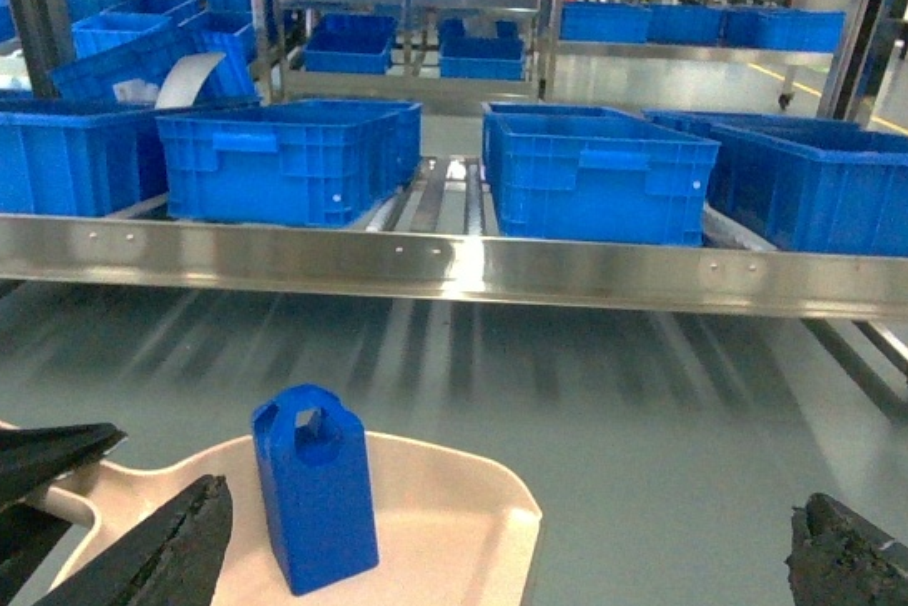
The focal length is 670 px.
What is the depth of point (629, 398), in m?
1.17
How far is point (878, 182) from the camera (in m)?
0.95
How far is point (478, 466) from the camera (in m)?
0.35
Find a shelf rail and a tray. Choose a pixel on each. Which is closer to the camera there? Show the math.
Shelf rail: at (426, 270), depth ≈ 99.6 cm
Tray: at (443, 566), depth ≈ 32.1 cm
Depths: 32.1 < 99.6
Closer to the camera: tray
